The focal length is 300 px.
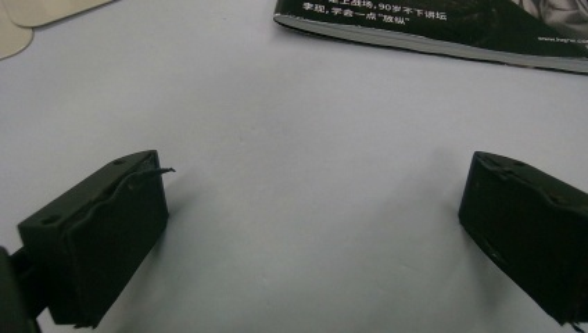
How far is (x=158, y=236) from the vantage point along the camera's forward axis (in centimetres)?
8.9

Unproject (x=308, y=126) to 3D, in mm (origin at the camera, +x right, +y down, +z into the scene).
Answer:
(5, -15, 110)

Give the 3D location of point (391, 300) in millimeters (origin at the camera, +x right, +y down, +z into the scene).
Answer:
(29, 40, 89)

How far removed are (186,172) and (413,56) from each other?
10.1cm

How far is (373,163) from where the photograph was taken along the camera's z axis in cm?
10.6

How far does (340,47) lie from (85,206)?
0.347 feet

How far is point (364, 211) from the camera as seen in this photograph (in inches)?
3.90

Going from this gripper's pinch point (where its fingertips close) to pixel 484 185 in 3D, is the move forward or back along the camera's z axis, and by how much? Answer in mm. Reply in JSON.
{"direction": "back", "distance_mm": 30}

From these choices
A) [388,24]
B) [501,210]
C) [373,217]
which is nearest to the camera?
[501,210]

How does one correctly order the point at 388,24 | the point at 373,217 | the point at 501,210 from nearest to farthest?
1. the point at 501,210
2. the point at 373,217
3. the point at 388,24

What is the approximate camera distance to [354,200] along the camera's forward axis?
0.100 metres

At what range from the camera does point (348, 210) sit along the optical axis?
0.325 feet

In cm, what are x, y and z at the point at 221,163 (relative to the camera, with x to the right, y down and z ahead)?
(-2.5, -0.1, 10.4)

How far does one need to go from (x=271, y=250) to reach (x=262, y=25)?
0.305ft

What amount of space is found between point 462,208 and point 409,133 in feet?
0.105

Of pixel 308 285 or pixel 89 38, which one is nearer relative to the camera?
pixel 308 285

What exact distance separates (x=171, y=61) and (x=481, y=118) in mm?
123

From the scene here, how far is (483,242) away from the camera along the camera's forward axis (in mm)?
79

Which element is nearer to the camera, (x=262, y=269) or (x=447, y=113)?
(x=262, y=269)

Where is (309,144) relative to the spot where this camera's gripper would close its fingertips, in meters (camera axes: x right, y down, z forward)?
(0.001, -0.003, 0.000)

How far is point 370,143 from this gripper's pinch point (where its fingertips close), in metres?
0.023

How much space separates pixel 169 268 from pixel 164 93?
0.210ft

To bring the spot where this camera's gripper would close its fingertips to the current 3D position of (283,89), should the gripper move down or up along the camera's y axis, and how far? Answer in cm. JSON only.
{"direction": "up", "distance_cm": 2.5}

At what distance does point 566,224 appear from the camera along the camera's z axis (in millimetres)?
58

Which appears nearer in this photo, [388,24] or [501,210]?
[501,210]

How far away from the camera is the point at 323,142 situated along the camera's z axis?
108 millimetres

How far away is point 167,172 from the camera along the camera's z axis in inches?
4.02
